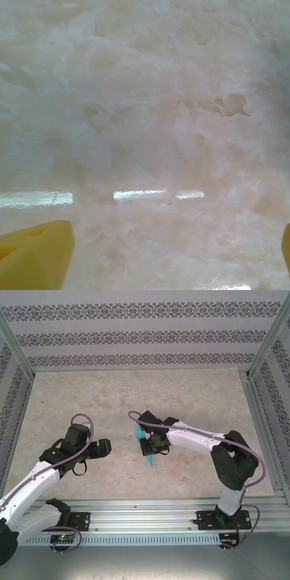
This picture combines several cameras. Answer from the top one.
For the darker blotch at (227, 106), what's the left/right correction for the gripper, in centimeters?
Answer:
Right: 5.4 centimeters.
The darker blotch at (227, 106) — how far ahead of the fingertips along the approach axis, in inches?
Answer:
7.3 inches.
